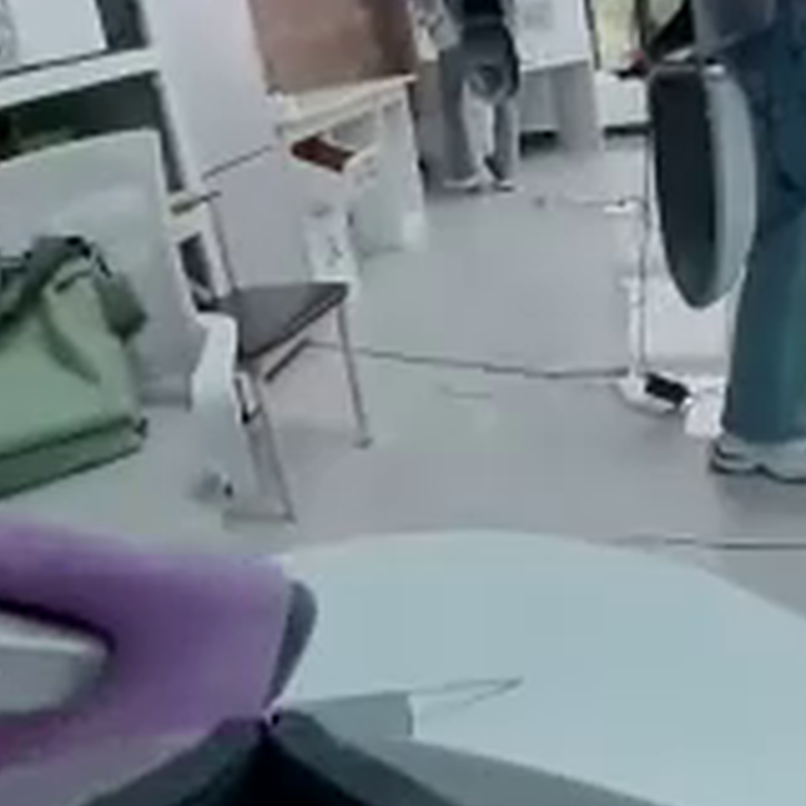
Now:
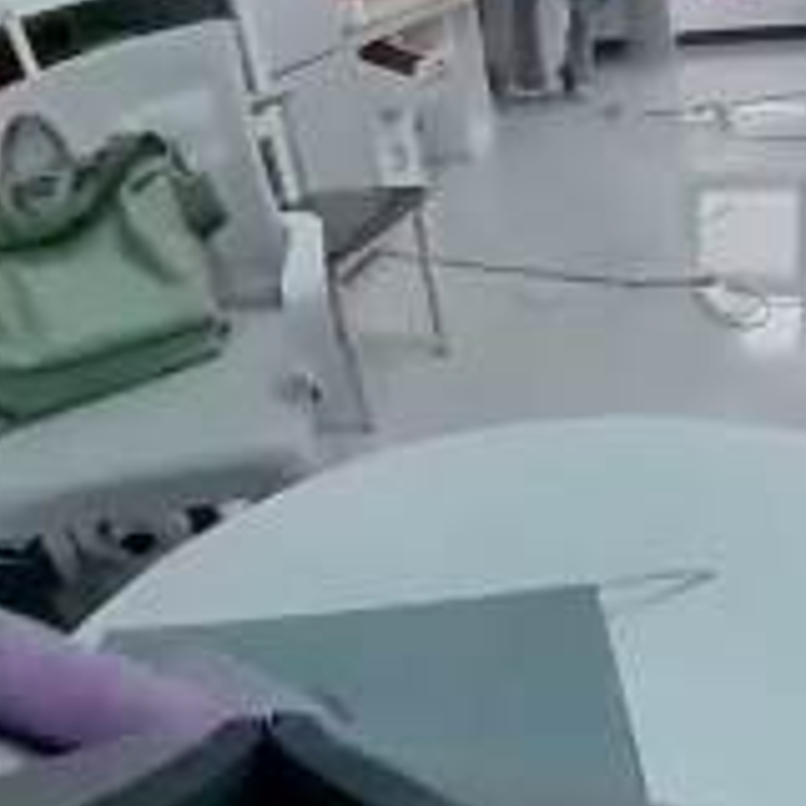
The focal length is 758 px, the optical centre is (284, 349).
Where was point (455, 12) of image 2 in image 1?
[387, 109]
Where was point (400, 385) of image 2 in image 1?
[322, 476]
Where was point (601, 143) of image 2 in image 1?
[529, 233]
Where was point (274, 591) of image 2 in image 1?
hidden
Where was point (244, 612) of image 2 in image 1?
hidden
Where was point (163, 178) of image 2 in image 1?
[86, 280]
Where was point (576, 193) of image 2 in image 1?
[503, 284]
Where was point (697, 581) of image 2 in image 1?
[508, 684]
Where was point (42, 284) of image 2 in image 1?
out of view
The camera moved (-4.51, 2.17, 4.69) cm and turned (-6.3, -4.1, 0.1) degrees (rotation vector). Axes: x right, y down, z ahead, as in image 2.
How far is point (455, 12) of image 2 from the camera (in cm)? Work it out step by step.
Match in image 1: (387, 109)
Lens distortion: too large to triangulate
Depth: about 304.5 cm
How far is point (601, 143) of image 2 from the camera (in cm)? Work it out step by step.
Match in image 1: (529, 233)
Lens distortion: too large to triangulate
Depth: about 293.1 cm
